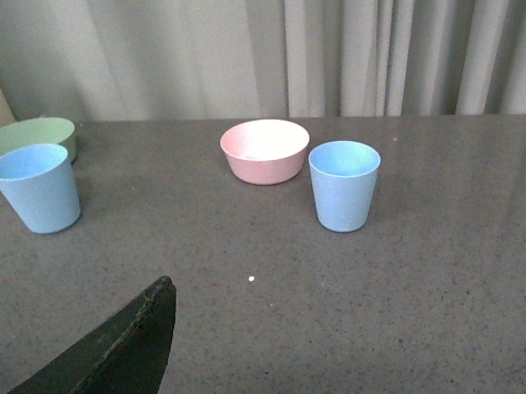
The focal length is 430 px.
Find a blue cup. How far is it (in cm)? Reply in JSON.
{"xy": [343, 167], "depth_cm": 49.4}
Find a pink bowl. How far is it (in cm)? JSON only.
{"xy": [263, 148], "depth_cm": 62.5}
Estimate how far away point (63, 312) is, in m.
0.383
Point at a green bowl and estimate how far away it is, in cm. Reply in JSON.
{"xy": [32, 131], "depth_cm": 63.3}
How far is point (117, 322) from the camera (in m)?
0.080
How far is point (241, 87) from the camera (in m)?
0.707
